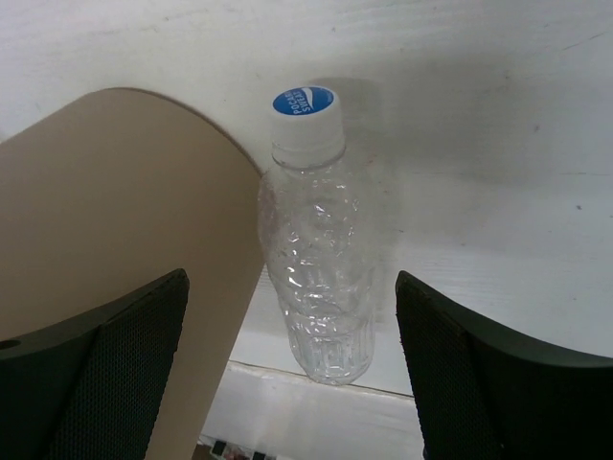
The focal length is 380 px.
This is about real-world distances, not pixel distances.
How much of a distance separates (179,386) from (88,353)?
8.0cm

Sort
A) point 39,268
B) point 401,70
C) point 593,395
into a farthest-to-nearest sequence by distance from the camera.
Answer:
point 401,70
point 39,268
point 593,395

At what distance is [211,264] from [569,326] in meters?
0.24

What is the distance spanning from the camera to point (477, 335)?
8.3cm

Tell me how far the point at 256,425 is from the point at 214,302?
594 millimetres

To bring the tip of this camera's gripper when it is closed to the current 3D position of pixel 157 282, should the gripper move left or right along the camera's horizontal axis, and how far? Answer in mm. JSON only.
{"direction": "left", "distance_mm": 44}

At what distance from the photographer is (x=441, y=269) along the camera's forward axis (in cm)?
24.5

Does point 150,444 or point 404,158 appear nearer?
point 150,444

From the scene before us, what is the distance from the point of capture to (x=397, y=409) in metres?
0.43

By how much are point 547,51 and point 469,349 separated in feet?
0.41

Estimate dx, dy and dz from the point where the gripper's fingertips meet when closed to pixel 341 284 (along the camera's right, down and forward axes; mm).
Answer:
(25, 9, 52)

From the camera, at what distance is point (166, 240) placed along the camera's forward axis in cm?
16.1

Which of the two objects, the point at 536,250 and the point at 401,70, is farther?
the point at 536,250

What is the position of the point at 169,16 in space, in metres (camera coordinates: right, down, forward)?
(-0.064, -0.102, 0.173)

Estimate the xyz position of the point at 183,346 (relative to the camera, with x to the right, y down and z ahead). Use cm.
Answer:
(-5.2, 4.6, 15.7)

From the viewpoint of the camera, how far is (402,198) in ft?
0.69

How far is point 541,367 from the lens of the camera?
0.183 feet

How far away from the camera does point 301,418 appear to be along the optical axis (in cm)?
56.8

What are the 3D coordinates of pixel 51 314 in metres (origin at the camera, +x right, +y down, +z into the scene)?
(-0.084, 0.026, 0.122)

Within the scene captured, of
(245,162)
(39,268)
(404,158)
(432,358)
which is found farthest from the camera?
(245,162)

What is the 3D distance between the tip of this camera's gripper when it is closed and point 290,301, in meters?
0.07

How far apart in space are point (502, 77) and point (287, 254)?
0.12 meters

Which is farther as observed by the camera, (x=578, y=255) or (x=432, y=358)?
(x=578, y=255)

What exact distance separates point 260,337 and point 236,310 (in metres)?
0.22

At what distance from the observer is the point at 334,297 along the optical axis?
20.6 centimetres

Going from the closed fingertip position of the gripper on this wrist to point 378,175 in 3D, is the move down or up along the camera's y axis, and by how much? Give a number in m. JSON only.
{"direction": "up", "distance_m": 0.049}

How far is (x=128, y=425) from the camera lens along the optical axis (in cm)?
10.1
